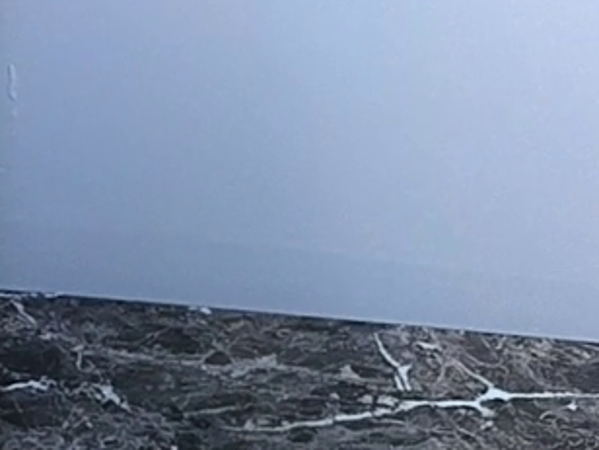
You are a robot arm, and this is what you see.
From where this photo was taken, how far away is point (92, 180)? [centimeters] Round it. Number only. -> 47
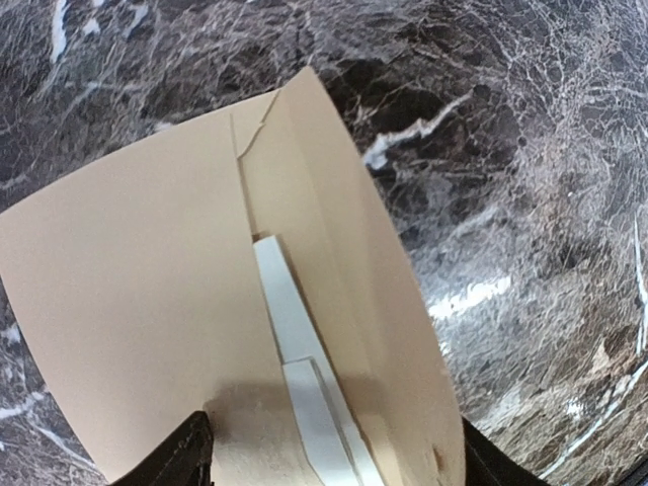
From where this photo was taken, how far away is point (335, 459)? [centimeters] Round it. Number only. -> 10
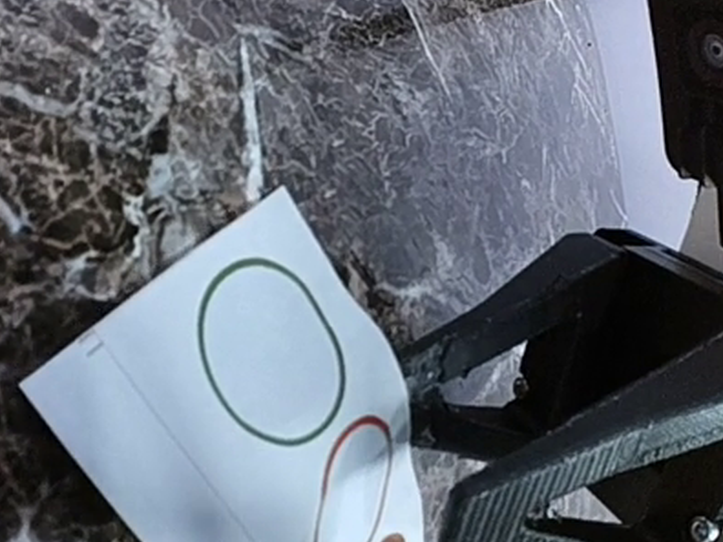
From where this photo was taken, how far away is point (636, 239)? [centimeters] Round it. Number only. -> 18
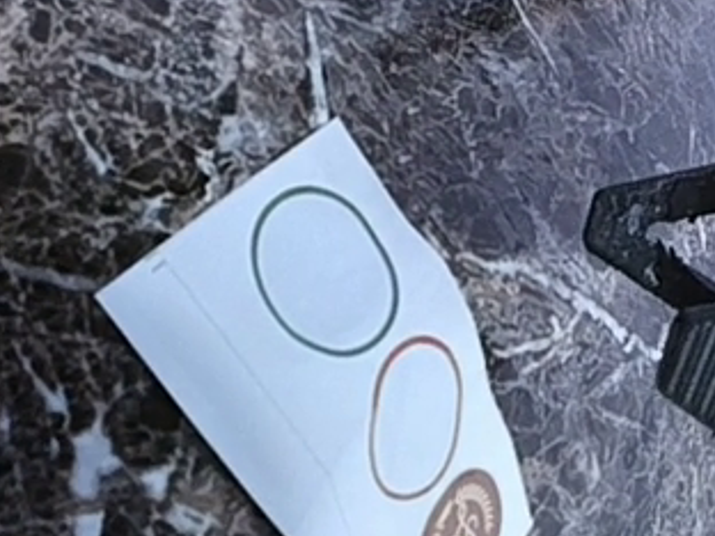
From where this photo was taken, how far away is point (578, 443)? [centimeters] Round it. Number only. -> 21
